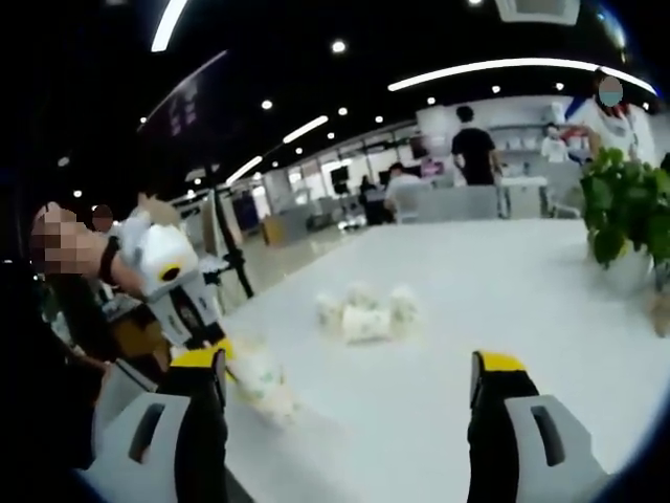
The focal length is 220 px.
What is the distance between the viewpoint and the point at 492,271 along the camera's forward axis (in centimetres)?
48.9

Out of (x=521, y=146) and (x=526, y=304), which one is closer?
(x=526, y=304)

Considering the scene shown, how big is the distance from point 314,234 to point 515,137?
5344mm

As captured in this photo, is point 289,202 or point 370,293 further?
point 289,202

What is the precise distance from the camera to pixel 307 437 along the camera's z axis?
21.6cm

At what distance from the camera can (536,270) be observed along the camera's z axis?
1.365 ft

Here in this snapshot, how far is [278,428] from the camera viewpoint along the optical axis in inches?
9.23

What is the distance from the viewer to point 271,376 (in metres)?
0.214

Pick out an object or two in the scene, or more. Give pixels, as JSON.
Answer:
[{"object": "potted green plant", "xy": [627, 209]}]

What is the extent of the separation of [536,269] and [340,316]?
0.509 metres

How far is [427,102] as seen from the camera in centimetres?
388.4

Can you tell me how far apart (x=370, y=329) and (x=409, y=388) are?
0.132 meters

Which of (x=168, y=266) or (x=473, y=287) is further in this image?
(x=473, y=287)

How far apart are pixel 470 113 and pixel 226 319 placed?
269.8 centimetres

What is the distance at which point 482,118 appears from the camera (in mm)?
3483

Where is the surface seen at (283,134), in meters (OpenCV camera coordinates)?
(-1.487, -2.809, 4.491)

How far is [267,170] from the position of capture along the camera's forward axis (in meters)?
5.256

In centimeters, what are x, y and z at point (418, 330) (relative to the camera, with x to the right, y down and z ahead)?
(13.3, 14.1, 38.3)
